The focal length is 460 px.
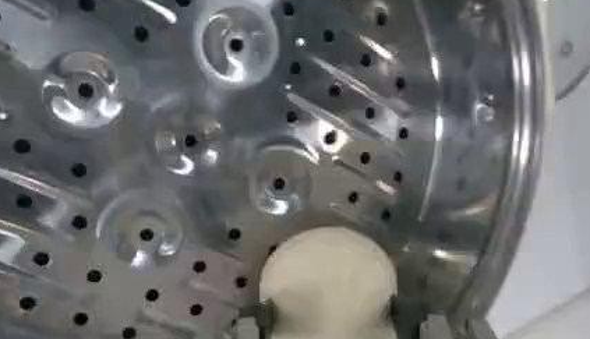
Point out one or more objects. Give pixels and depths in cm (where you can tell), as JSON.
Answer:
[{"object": "perforated tray", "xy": [144, 149], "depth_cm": 23.0}, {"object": "cream bun", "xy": [327, 282]}]

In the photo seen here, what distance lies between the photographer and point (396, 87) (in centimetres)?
26.0

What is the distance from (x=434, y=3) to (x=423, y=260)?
0.137 meters

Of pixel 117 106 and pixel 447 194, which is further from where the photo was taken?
pixel 447 194

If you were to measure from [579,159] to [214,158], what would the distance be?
44.5 centimetres

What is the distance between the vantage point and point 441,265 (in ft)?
0.802

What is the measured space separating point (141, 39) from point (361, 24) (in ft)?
0.362

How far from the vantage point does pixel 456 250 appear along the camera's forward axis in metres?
0.240

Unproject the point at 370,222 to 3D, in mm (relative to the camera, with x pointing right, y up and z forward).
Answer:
(44, -31, 267)

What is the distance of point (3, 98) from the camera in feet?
0.684

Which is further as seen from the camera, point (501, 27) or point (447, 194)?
point (447, 194)

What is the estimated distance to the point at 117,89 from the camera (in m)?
0.221

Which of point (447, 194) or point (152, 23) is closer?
point (152, 23)

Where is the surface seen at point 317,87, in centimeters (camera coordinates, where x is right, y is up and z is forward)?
(1.2, 4.3, 24.6)

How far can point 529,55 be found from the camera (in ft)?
0.674

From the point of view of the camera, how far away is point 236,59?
0.763 feet

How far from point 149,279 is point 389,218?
0.138 m

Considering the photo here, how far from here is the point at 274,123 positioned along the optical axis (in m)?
0.244
